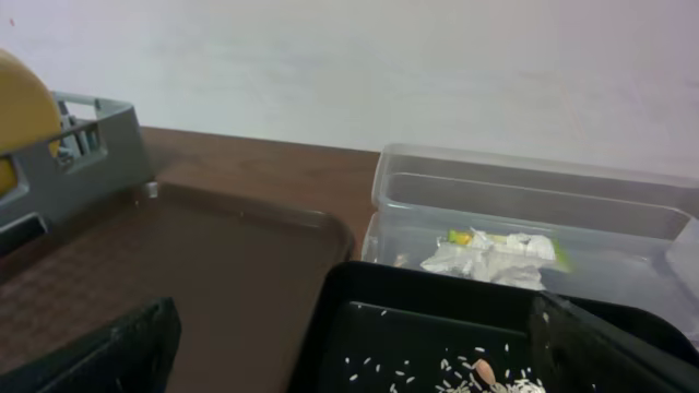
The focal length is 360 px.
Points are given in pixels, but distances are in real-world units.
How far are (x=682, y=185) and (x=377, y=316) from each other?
0.329 metres

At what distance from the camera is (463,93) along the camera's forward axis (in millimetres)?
553

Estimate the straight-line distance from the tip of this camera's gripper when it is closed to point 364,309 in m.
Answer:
0.229

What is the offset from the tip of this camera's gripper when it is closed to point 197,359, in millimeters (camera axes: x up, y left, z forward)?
(-88, 111, 167)

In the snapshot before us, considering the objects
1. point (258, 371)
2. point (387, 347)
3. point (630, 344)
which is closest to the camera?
point (630, 344)

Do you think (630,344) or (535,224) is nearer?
(630,344)

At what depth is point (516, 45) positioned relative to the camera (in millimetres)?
510

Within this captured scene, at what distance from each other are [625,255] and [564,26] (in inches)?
12.54

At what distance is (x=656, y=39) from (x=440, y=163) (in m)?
0.382

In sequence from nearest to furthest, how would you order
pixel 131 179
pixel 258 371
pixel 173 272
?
pixel 258 371, pixel 173 272, pixel 131 179

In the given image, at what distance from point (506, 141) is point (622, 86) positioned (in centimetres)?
17.1

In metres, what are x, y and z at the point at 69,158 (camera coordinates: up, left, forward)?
(0.039, 0.304, 0.385)

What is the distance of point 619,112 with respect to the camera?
0.531 m

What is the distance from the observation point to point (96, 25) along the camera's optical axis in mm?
592

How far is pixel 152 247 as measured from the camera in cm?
36.8

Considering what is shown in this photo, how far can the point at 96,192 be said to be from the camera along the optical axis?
1.371 feet

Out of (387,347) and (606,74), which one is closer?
(387,347)

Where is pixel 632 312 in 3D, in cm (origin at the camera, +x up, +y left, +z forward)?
(-9.3, -22.5, 27.6)

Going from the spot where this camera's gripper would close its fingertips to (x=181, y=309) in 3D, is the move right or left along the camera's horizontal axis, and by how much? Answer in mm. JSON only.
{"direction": "left", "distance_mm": 140}

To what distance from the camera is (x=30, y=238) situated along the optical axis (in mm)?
351

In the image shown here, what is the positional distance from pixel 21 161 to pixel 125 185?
12.4cm

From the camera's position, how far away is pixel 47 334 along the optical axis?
0.273 meters

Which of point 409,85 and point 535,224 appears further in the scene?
point 409,85

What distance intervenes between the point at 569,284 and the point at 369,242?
19.3 cm

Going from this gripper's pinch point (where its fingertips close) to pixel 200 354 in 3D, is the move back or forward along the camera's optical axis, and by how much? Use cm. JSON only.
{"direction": "forward", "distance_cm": 17.2}

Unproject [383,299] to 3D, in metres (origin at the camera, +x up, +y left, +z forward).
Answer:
(-0.093, -0.033, 0.315)

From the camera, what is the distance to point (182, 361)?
0.855 ft
